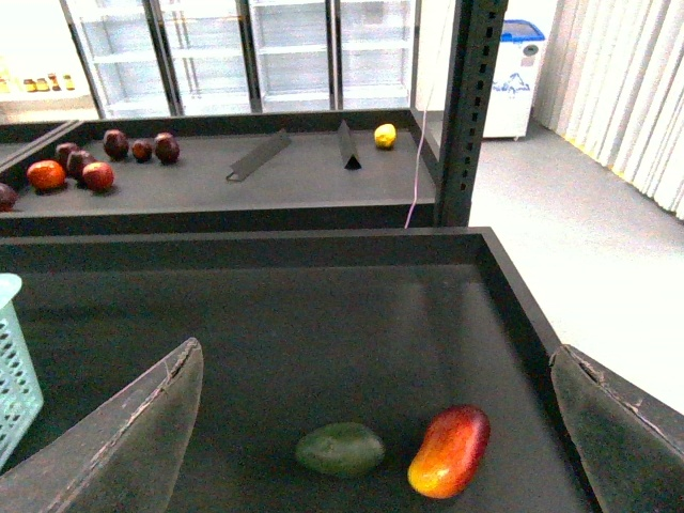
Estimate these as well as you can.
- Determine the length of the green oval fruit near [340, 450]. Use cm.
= 10.2
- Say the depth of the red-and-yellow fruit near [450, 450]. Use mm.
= 453
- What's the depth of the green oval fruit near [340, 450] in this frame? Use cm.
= 46.5
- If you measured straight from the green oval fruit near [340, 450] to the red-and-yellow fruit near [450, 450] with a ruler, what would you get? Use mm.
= 118
